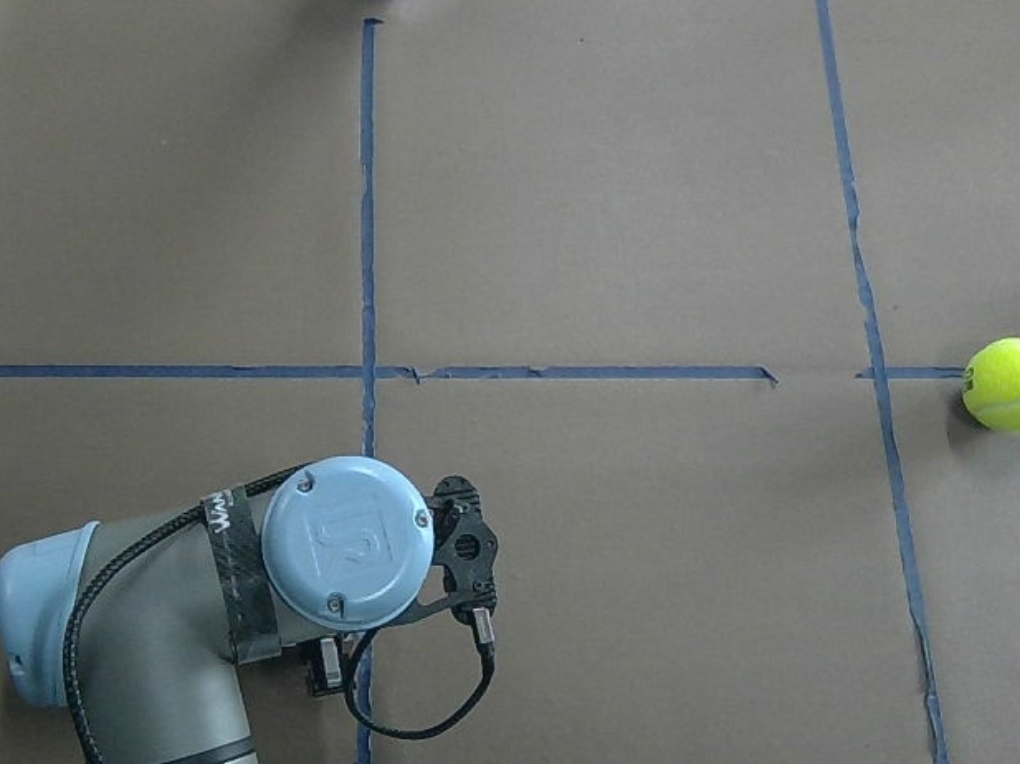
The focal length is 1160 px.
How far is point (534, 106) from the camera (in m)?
0.986
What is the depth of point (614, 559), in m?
0.845
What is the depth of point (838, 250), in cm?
93.8
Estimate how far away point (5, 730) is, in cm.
79.8
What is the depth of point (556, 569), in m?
0.844
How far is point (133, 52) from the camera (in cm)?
100.9
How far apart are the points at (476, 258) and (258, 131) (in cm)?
22.0
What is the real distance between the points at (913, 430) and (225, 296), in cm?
54.4
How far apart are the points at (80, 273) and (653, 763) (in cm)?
57.8
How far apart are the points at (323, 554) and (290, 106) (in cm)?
61.2
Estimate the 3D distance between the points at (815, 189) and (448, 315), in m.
0.332
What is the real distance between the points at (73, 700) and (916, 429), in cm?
67.4
